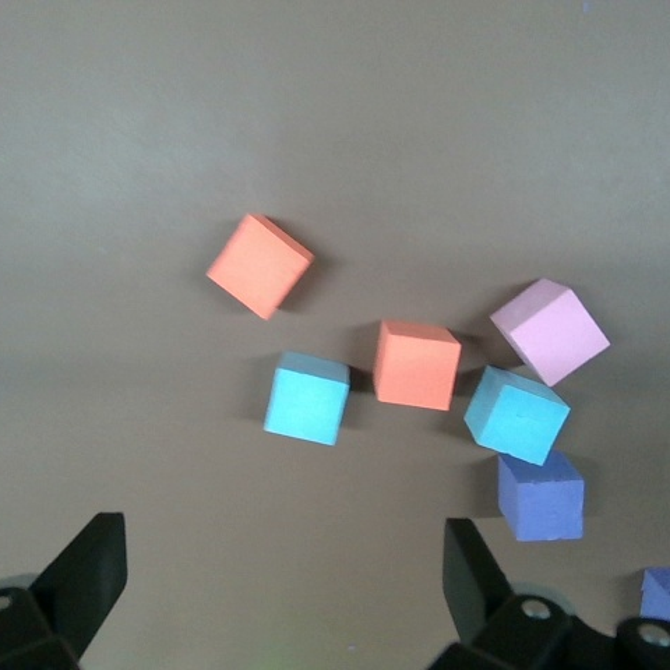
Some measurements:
Input: Printed on a clear overhead transparency and flipped over, which side of the purple block at x=546, y=324 would the orange block at x=261, y=264 show up on, left or right?
Output: Right
Input: Want the purple block at x=546, y=324 farther from the image centre? Push it from which side, right or left?
Output: Left
